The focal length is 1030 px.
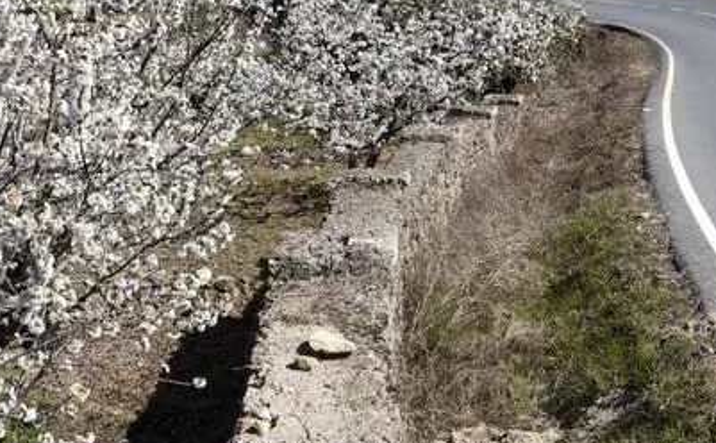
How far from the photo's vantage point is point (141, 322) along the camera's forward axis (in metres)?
7.40

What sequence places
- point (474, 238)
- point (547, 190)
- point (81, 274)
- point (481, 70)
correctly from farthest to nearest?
point (481, 70)
point (547, 190)
point (474, 238)
point (81, 274)

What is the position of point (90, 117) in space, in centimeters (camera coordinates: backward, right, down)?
(-605, -159, -62)

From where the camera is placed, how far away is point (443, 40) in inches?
603

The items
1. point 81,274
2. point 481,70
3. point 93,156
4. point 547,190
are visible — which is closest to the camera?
point 93,156

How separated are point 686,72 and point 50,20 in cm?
1667

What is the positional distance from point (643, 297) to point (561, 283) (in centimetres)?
103

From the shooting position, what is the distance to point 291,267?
26.2ft

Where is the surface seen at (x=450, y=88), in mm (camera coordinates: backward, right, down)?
(-14978, 1350, -1947)

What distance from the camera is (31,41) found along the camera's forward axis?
652cm

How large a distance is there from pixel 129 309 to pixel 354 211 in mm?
2524

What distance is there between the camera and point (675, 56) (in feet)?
75.6

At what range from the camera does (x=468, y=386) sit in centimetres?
774

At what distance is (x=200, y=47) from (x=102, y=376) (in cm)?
289

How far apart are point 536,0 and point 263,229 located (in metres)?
12.2

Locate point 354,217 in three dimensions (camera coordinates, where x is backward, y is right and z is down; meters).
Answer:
(-8.98, -0.03, -0.05)

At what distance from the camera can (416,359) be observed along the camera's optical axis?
8229mm

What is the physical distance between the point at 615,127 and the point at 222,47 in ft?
27.9

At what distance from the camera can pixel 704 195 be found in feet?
38.6

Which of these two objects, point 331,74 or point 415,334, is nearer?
point 415,334

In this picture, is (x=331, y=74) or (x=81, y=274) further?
(x=331, y=74)

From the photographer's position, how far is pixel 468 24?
56.2 ft

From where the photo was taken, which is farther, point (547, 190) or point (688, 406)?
point (547, 190)
